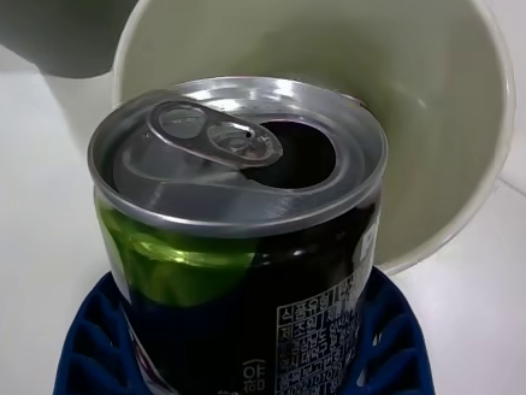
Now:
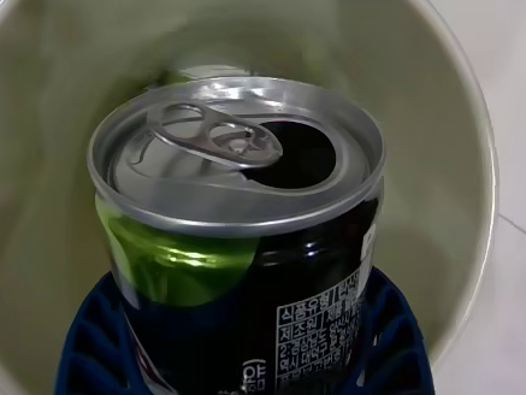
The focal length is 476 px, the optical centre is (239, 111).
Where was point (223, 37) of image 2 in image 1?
[309, 45]
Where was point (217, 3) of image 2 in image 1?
[305, 3]
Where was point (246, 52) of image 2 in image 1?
[328, 61]
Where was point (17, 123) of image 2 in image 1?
[161, 65]
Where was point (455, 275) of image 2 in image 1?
[486, 155]
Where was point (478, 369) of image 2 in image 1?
out of view
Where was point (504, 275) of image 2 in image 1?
out of view
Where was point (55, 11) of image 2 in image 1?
out of view
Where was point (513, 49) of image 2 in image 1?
out of view
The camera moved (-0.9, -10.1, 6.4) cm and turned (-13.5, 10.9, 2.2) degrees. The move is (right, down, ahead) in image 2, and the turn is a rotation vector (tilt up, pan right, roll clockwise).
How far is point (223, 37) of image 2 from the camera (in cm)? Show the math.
In image 1: (309, 45)
Lens distortion: small
With the camera's turn undone = (309, 45) rotated by (13.5, -10.9, -2.2) degrees = (214, -76)
Disparity in y = -76 − 37 = -113 px
Pixels from centre = -76 − 111 = -187 px
Depth = (focal length × move down − pixels from centre × move ahead) ÷ disparity = (476 × (-10.1) − (-187) × 6.4) ÷ (-113) = (-4807.6 − (-1196.8)) ÷ (-113) = -3610.8 ÷ (-113) = 32.0 cm
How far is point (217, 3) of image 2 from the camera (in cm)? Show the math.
In image 1: (305, 3)
Lens distortion: small
With the camera's turn undone = (305, 3) rotated by (13.5, -10.9, -2.2) degrees = (209, -124)
Disparity in y = -124 − 3 = -127 px
Pixels from centre = -124 − 111 = -235 px
Depth = (focal length × move down − pixels from centre × move ahead) ÷ disparity = (476 × (-10.1) − (-235) × 6.4) ÷ (-127) = (-4807.6 − (-1504)) ÷ (-127) = -3303.6 ÷ (-127) = 26.0 cm
